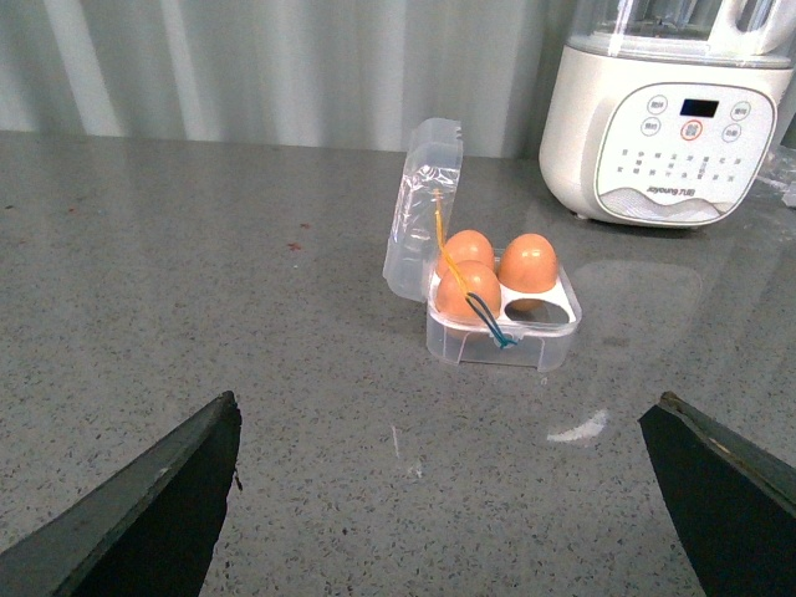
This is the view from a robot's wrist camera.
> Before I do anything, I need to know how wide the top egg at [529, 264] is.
About 3.9 centimetres across.
